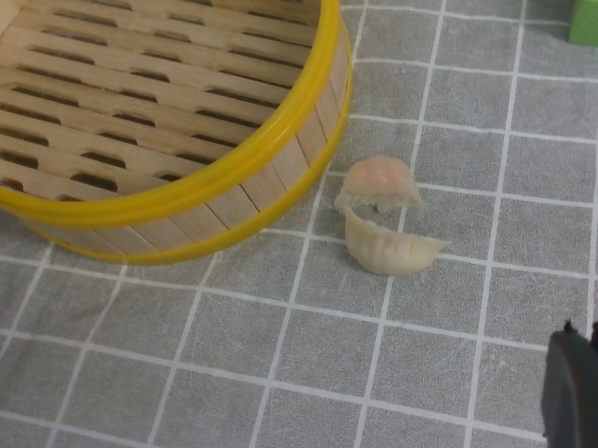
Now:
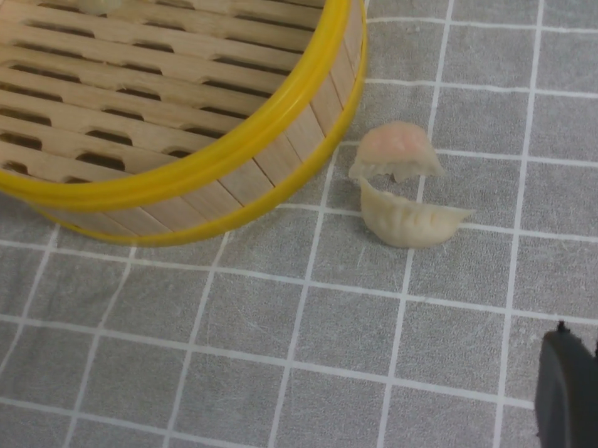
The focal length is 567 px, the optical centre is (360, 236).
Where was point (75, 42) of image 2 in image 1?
[75, 68]
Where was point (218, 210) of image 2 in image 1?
[207, 233]
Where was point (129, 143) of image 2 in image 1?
[122, 165]
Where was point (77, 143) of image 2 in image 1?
[72, 164]
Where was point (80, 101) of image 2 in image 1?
[77, 124]
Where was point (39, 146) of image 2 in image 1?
[35, 165]
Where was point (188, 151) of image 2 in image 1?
[178, 176]
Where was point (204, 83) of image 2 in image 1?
[197, 111]
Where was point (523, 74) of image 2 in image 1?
[500, 116]
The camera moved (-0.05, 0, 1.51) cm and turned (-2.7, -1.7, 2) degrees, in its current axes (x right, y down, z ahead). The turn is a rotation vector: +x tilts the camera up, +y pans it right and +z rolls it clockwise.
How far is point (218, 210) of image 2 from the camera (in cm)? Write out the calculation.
In image 1: (207, 233)
Lens distortion: small
Without the rotation = (207, 233) rotated by (2.7, 1.7, -2) degrees = (224, 211)
Shift in x = 224 - 218 = 6 px, too small to triangulate
Depth ≈ 28.0 cm
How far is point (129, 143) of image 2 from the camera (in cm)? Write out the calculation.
In image 1: (122, 165)
Lens distortion: small
Without the rotation = (122, 165) rotated by (2.7, 1.7, -2) degrees = (137, 147)
Shift in x = 137 - 129 = 8 px, too small to triangulate
Depth ≈ 30.4 cm
